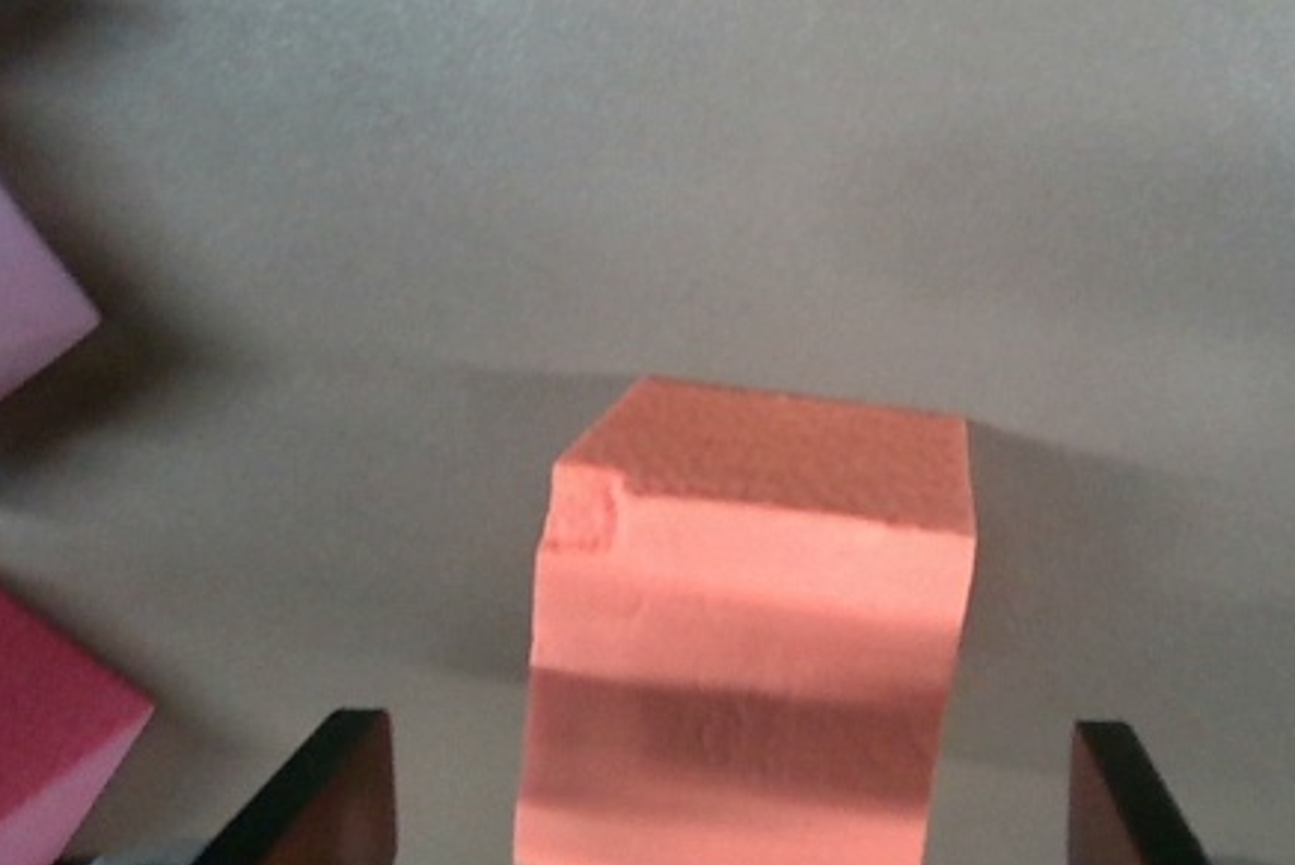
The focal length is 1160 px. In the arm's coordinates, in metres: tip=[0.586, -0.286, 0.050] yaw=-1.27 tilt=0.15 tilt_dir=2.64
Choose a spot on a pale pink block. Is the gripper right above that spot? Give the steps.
Pale pink block: at (752, 554)
Spot straight below the gripper: (732, 781)
Error right in the image ~ 0.005 m
Error up in the image ~ 0.035 m
Image right, in the arm's axes = (cos(yaw), sin(yaw)) = (cos(-1.27), sin(-1.27)) = (0.296, -0.955)
Image up, in the arm's axes = (-sin(yaw), cos(yaw)) = (0.955, 0.296)
Move = error right * image right + error up * image up = 0.005 * (0.296, -0.955) + 0.035 * (0.955, 0.296) = (0.035, 0.006) m
Goal = tip + move = (0.586, -0.286) + (0.035, 0.006) = (0.621, -0.280) m
Length of the move = sqrt(0.035**2 + 0.006**2) = 0.036 m
Lined up (within 0.02 m)? 0.036 >= 0.02, so no
